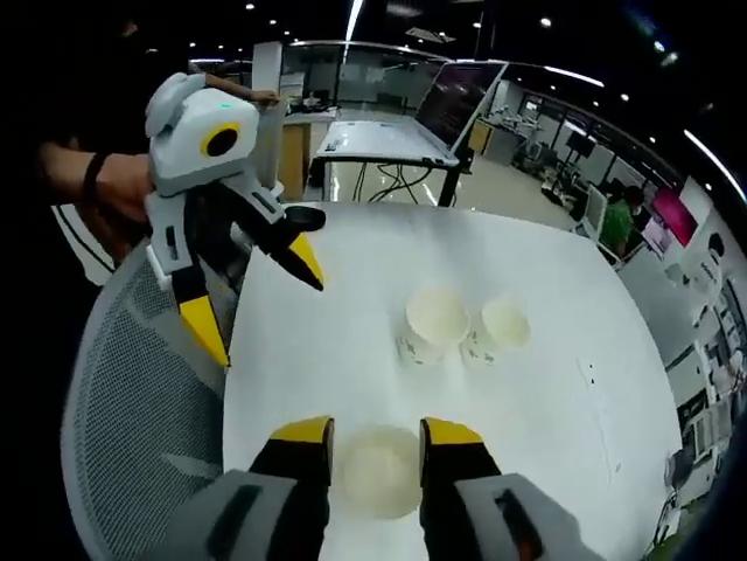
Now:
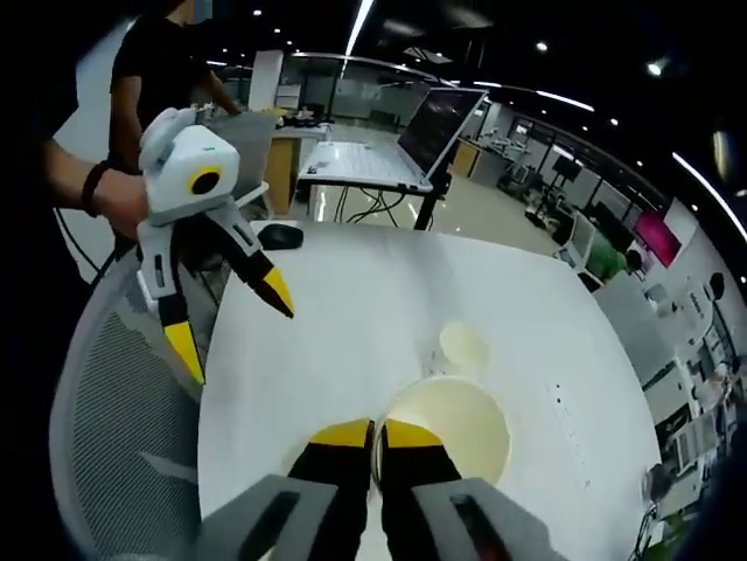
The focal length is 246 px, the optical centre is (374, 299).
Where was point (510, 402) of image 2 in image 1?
[546, 382]
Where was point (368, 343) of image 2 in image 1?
[402, 323]
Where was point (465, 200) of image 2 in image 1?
[480, 178]
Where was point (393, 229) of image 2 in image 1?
[416, 206]
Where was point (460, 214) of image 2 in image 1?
[477, 192]
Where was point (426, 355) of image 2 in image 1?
[465, 336]
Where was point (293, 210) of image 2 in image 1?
[308, 196]
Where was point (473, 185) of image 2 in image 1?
[487, 162]
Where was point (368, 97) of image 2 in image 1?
[373, 81]
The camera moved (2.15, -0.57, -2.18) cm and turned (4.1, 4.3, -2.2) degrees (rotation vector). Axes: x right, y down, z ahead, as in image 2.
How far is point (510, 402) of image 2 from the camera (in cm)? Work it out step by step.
Same point in image 1: (546, 382)
Lens distortion: too large to triangulate
Depth by eye ≈ 33.9 cm
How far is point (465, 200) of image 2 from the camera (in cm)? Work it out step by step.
Same point in image 1: (480, 178)
Lens distortion: too large to triangulate
Depth by eye ≈ 296.5 cm
